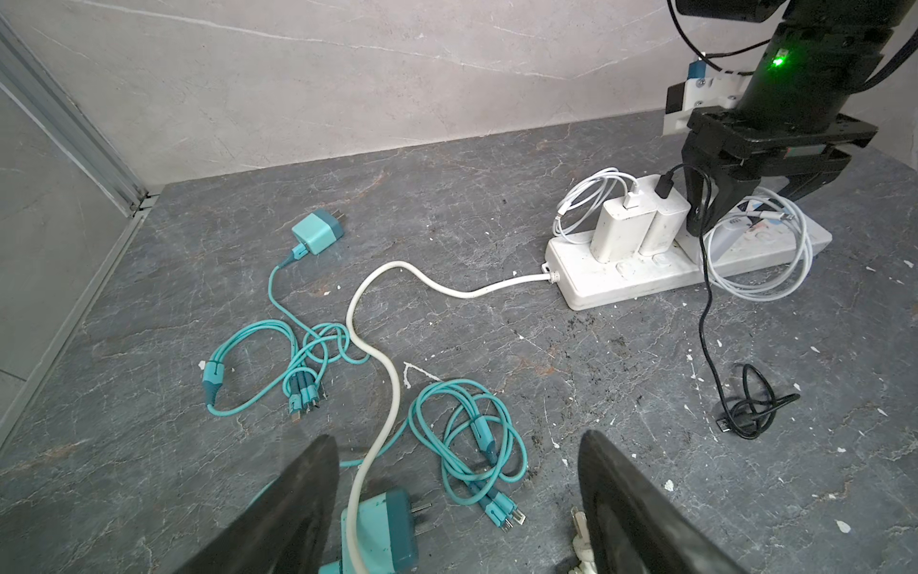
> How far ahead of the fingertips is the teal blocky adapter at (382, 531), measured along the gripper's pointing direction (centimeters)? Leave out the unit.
5.5
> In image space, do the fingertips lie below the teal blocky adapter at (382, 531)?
no
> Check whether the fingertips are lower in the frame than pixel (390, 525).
no
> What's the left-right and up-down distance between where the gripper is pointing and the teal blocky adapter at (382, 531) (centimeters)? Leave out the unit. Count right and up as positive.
(-5.0, -15.0)
